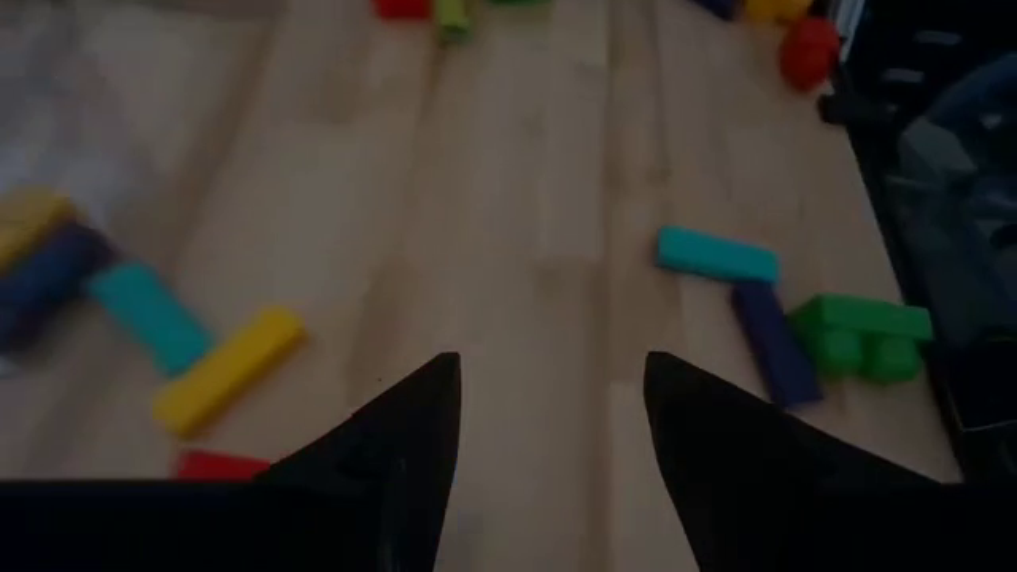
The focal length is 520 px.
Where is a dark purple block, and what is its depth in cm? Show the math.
Pixel: (782, 363)
Opposite edges: (749, 282), (800, 402)
Size in pixels = sqrt((800 - 749)^2 + (402 - 282)^2) = 130 px
Physical size ≈ 7.5 cm
Depth = focal length * physical size / size in pixels = 520 * 7.5 / 130 = 30.0 cm
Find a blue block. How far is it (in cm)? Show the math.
Pixel: (704, 255)
Opposite edges: (659, 244), (778, 274)
Size in pixels = sqrt((778 - 659)^2 + (274 - 244)^2) = 123 px
Physical size ≈ 7.5 cm
Depth = focal length * physical size / size in pixels = 520 * 7.5 / 123 = 31.7 cm
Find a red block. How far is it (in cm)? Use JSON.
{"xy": [202, 466], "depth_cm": 21.4}
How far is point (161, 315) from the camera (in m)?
0.262
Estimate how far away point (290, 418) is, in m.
0.257
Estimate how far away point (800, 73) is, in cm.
42.3
